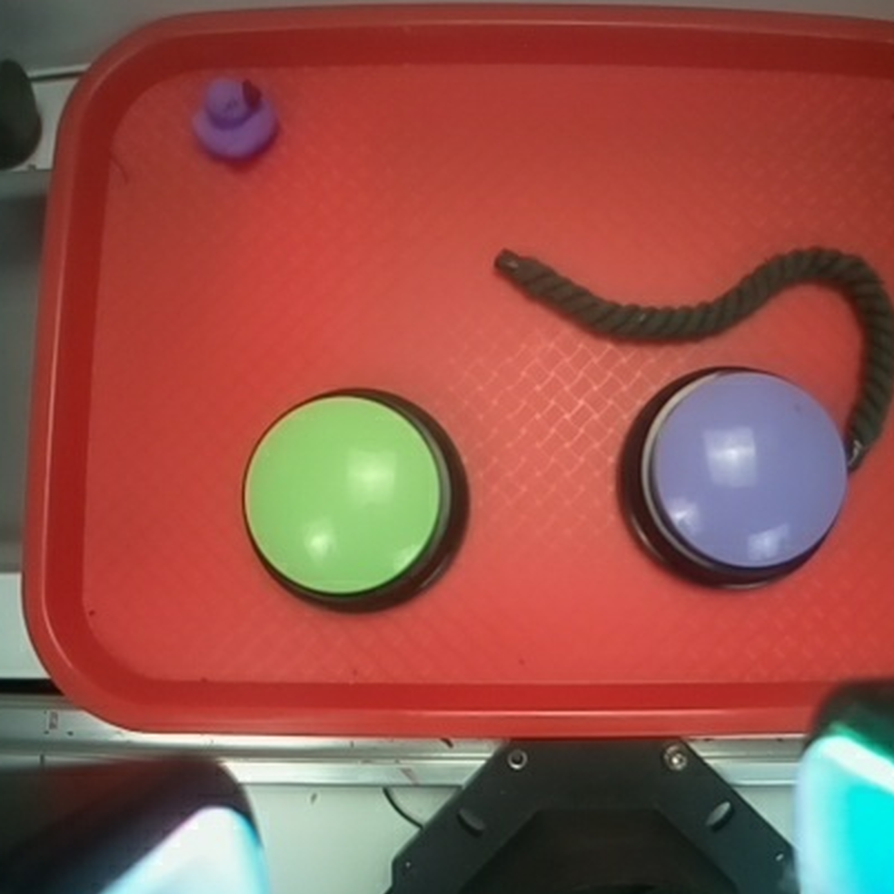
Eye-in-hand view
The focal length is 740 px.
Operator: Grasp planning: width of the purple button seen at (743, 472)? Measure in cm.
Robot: ~7.4 cm
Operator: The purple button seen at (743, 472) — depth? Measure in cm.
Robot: ~25.7 cm
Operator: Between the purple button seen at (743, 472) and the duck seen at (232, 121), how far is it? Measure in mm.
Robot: ~243 mm
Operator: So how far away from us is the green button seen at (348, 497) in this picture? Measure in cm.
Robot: ~25.6 cm
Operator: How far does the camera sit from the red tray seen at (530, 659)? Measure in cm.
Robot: ~28.7 cm
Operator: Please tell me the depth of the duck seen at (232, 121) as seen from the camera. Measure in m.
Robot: ~0.283 m
